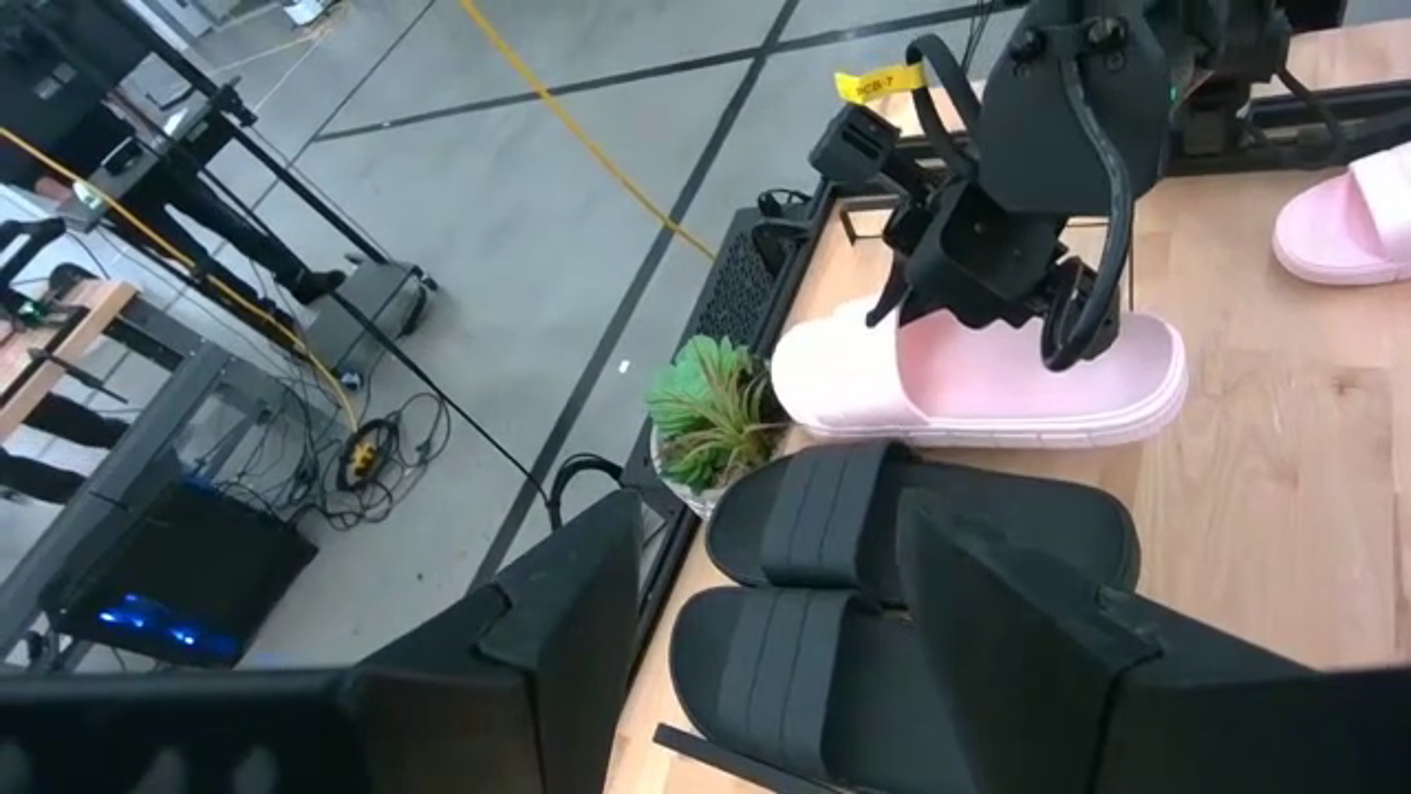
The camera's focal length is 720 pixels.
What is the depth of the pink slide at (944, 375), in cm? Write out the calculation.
True span ≈ 24.3 cm
Endpoints: (772, 367), (1184, 387)
Span in the image = √((1184 - 772)² + (387 - 367)²) = 412 px
Distance from the camera = focal length · true span / span in the image = 720 · 24.3 / 412 = 42.5 cm
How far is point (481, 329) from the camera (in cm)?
263.8
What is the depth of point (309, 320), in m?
3.060
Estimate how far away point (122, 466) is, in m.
2.077
